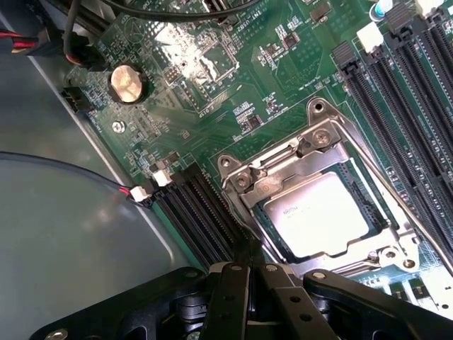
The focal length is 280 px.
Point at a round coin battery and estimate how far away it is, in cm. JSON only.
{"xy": [128, 83], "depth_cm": 15.4}
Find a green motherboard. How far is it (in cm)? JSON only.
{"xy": [269, 70], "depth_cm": 13.5}
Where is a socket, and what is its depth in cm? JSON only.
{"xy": [328, 161], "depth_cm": 13.3}
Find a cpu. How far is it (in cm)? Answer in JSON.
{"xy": [323, 212], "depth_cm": 14.3}
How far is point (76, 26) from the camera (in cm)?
17.0
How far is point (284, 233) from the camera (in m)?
0.153
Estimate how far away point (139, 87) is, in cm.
15.3
